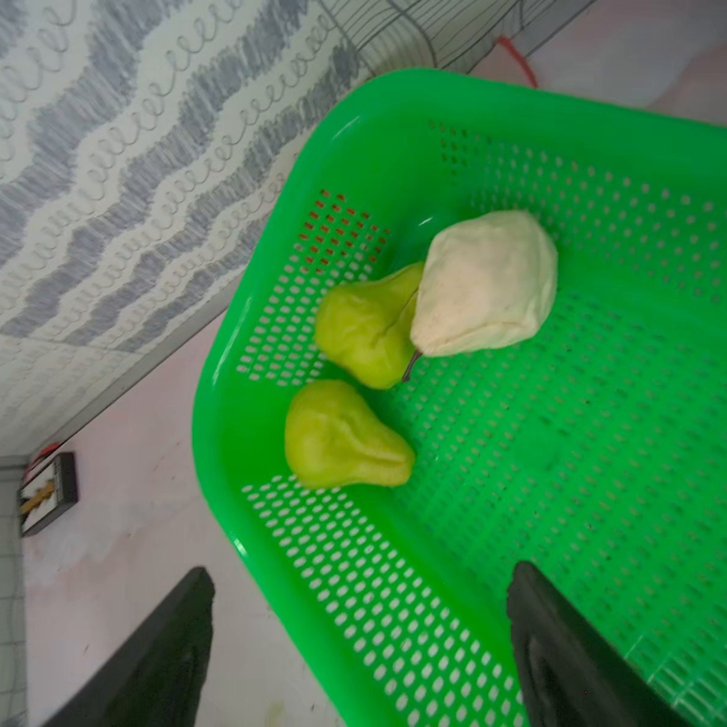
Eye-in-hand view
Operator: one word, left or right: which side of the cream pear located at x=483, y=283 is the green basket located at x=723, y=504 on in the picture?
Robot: right
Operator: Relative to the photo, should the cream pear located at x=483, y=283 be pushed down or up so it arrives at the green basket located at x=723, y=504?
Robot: down
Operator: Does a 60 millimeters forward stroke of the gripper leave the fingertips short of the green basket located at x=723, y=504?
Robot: yes
